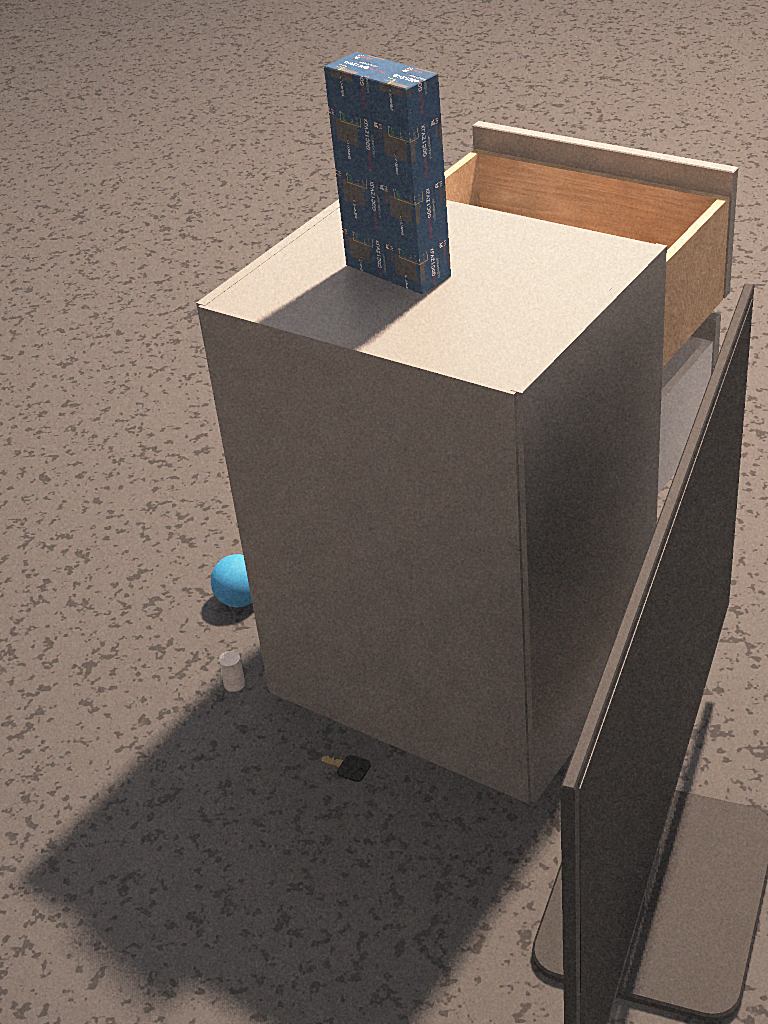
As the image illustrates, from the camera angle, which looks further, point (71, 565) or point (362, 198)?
point (71, 565)

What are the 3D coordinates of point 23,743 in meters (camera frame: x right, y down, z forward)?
(-0.357, 0.229, 1.446)

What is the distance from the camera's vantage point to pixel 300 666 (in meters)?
1.42

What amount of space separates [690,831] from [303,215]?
1339mm

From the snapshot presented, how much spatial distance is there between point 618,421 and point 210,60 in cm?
192.5

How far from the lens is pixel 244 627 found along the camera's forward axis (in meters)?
1.55

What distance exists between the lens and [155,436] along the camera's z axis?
6.088 ft

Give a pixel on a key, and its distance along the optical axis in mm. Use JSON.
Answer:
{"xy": [349, 767], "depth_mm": 1380}

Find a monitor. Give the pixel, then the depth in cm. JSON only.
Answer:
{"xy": [646, 759], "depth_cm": 101.3}

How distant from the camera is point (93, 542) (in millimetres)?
1693

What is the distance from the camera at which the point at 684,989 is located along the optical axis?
1.16 metres

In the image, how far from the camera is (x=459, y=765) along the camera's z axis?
135.8 cm

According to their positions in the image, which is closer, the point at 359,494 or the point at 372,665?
the point at 359,494

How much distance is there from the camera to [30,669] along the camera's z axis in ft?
5.02

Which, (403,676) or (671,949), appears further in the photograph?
(403,676)

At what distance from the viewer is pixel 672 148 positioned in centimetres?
239.4

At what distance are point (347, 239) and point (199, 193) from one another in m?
1.26

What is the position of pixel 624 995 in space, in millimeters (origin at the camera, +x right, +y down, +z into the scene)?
(191, 384, 1159)

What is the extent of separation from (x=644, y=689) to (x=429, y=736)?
43.7cm
